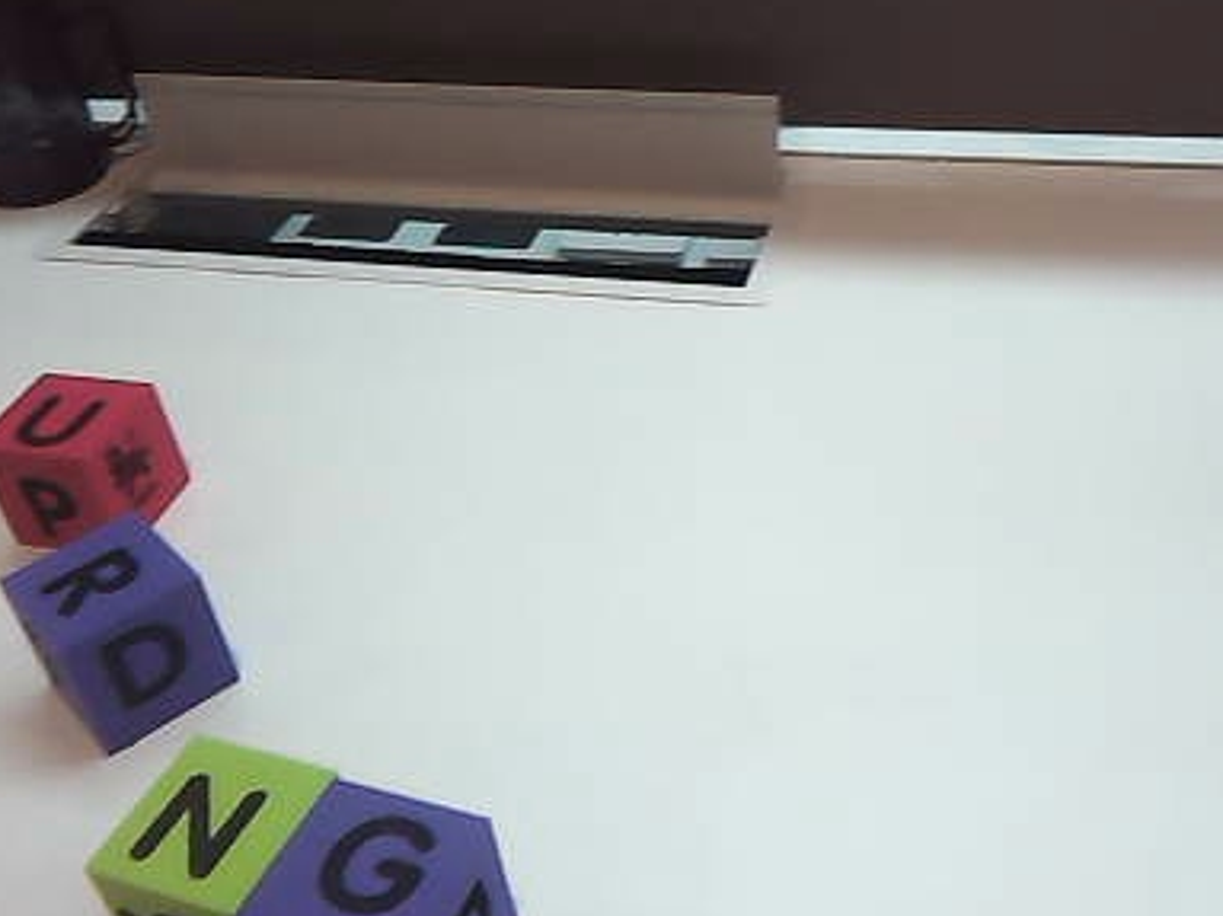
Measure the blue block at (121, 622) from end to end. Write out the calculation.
True span ≈ 6.8 cm
Edge pixels: (78, 542), (172, 716)
Span in the image = √((172 - 78)² + (716 - 542)²) = 198 px
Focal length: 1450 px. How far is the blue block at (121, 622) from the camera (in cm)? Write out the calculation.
Distance = focal length · true span / span in the image = 1450 · 6.8 / 198 = 49.8 cm
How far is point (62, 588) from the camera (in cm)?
48.8
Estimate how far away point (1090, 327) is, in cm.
65.1
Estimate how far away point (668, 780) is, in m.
0.469
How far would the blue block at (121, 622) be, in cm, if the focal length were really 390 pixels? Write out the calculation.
Distance = focal length · true span / span in the image = 390 · 6.8 / 198 = 13.4 cm
